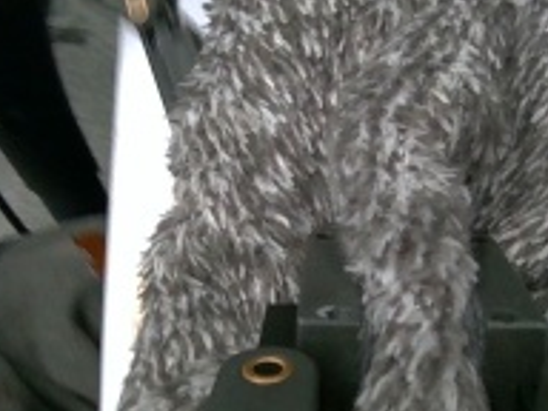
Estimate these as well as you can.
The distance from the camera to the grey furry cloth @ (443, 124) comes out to 0.090 m.
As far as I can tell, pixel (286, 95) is 0.112 m from the camera.
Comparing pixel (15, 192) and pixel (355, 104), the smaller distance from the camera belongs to pixel (355, 104).
